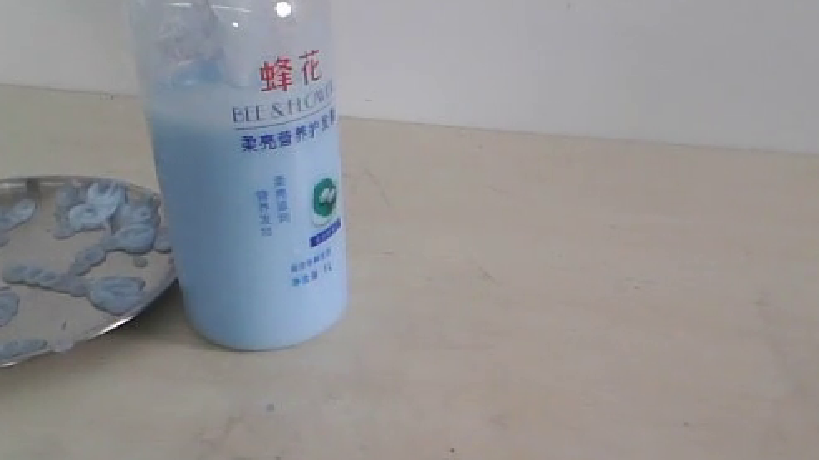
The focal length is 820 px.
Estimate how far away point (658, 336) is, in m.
0.44
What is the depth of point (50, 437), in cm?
36.5
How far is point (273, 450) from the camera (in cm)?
36.1
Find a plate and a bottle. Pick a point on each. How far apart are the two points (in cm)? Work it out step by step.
Plate: pixel (52, 276), depth ≈ 47.5 cm
Bottle: pixel (251, 203), depth ≈ 37.7 cm
Gap across the image ≈ 14.1 cm
Depth gap = 47.5 − 37.7 = 9.8 cm
Total distance = √(gap across the image² + depth gap²) = √(14.1² + 9.8²) = 17.2 cm
